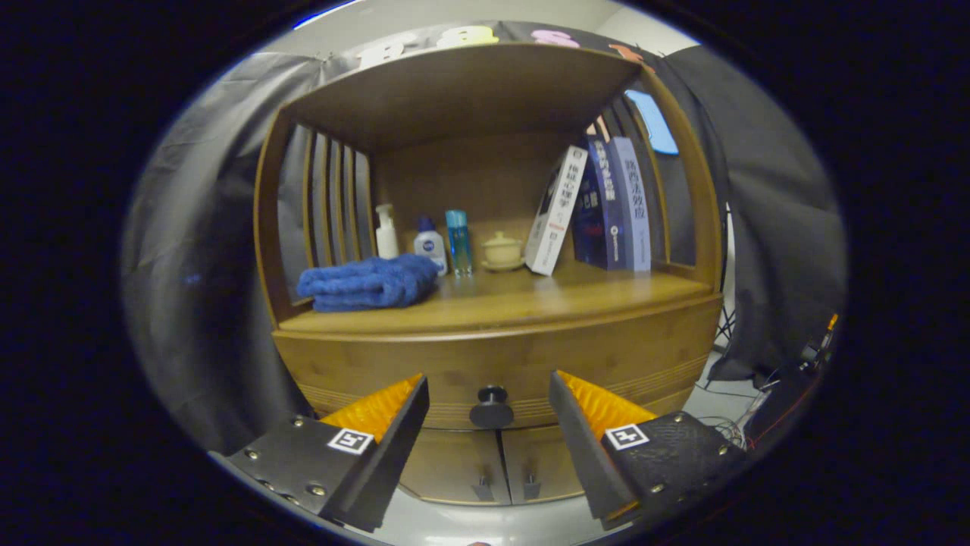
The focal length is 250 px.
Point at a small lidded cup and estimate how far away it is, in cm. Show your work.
Location: (502, 249)
Edge pixels: (483, 251), (521, 251)
Apparent size = 521 − 483 = 38 px
Actual size ≈ 6.9 cm
Depth = focal length × actual size ÷ apparent size = 250 × 6.9 ÷ 38 = 45.4 cm
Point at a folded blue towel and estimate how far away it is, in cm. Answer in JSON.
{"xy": [369, 283], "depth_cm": 26.6}
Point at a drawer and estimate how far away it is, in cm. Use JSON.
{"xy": [605, 364], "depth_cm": 20.9}
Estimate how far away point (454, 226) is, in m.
0.450
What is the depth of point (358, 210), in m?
0.479
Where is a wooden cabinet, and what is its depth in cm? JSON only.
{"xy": [492, 356], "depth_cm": 20.9}
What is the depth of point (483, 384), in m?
0.215
